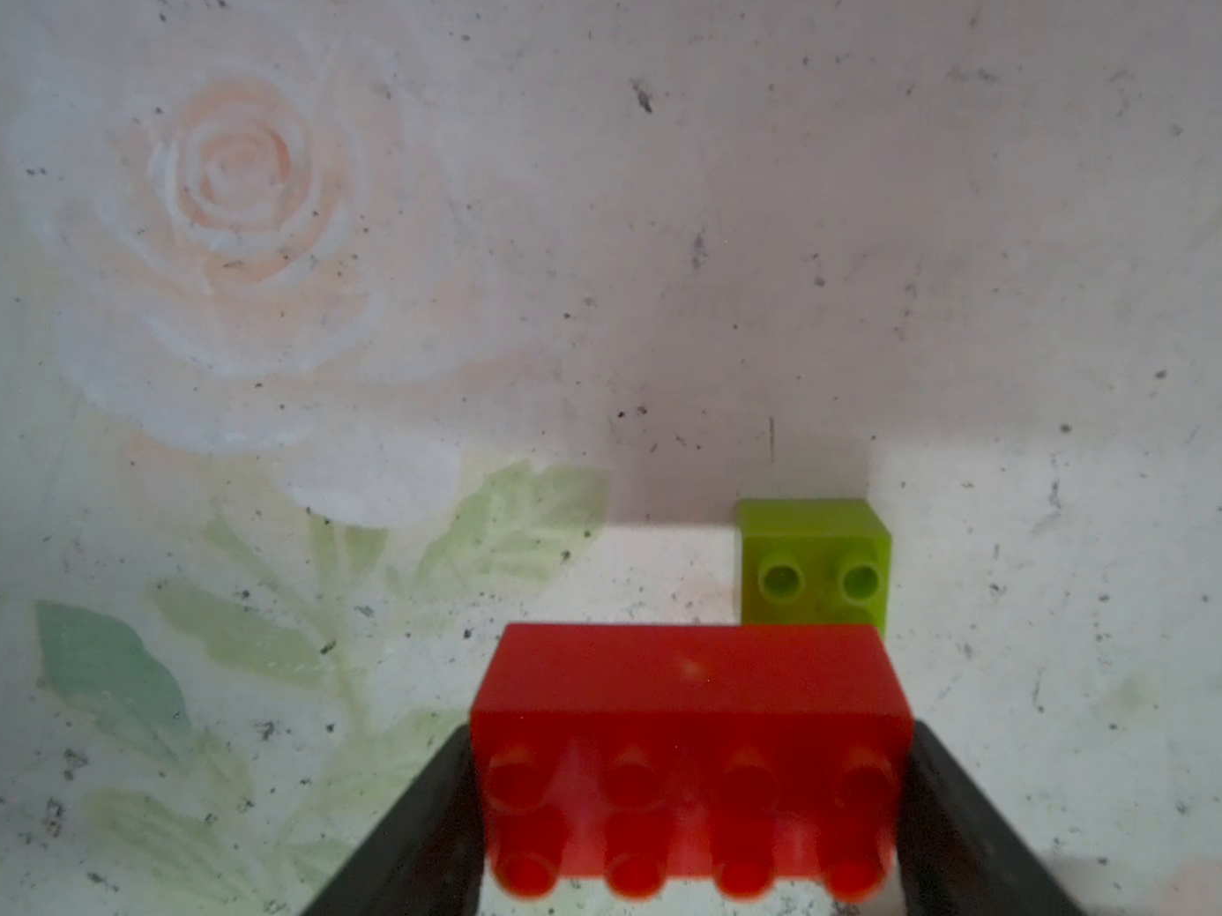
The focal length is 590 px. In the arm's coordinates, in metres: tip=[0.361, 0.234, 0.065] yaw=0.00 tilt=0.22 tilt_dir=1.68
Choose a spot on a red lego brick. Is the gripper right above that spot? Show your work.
Red lego brick: pixel (669, 748)
Spot straight below the gripper: (696, 748)
Offset right in the picture ~ -0.003 m
Offset up in the picture ~ 0.009 m
Picture right, in the arm's axes = (cos(yaw), sin(yaw)) = (cos(0.00), sin(0.00)) = (1.000, 0.000)
Picture up, in the arm's axes = (-sin(yaw), cos(yaw)) = (0.000, 1.000)
Move = offset right * picture right + offset up * picture up = -0.003 * (1.000, 0.000) + 0.009 * (0.000, 1.000) = (-0.003, 0.009) m
New position = tip + move = (0.361, 0.234) + (-0.003, 0.009) = (0.358, 0.243) m
Length of the move = sqrt((-0.003)**2 + 0.009**2) = 0.009 m
Lined up (within 0.02 m)? 0.009 < 0.02, so yes
